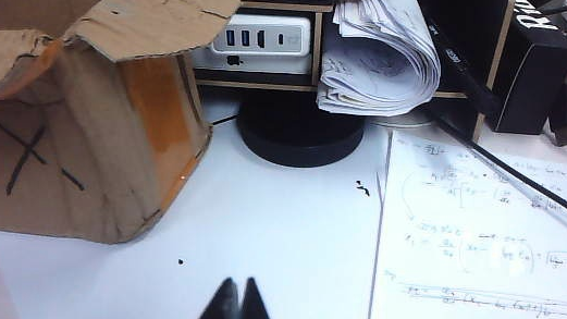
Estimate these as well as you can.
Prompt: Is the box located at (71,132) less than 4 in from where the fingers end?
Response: no

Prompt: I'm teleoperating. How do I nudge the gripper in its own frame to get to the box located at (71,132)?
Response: left: 4.1 in / down: 2.6 in / forward: 5.4 in

